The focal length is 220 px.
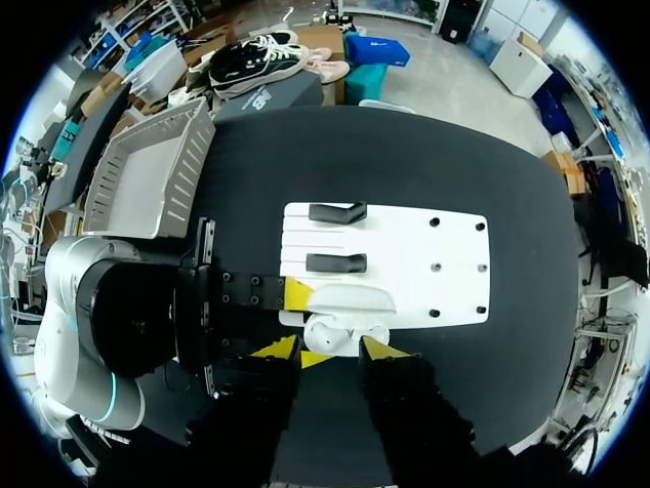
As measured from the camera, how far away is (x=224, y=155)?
0.319 m

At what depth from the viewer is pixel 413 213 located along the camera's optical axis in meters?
0.272

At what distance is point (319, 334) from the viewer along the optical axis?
0.109 m

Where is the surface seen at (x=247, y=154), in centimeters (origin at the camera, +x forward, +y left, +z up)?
(31.5, 12.5, 14.7)

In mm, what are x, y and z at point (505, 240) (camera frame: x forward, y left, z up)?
(262, -294, 11)

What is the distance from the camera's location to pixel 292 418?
0.791 feet

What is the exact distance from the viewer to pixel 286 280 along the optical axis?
0.123 meters

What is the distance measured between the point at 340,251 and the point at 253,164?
19.2 centimetres

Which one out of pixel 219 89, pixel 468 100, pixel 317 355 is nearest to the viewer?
pixel 317 355

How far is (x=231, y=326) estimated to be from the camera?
0.883 ft

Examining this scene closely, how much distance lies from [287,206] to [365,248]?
0.117m

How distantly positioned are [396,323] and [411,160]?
0.236 metres

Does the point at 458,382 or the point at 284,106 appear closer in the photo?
the point at 458,382

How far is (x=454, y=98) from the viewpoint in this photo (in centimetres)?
119.7

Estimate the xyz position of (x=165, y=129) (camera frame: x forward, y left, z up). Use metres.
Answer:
(0.311, 0.330, 0.243)

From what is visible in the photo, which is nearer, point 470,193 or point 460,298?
point 460,298

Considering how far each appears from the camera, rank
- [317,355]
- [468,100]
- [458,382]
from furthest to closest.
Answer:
[468,100]
[458,382]
[317,355]

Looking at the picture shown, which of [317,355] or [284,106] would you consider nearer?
[317,355]

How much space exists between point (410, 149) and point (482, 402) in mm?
448

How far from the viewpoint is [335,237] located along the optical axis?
0.897ft

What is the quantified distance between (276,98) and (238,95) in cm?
12.6

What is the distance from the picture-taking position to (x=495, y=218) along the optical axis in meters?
0.270

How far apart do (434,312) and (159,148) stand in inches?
23.77
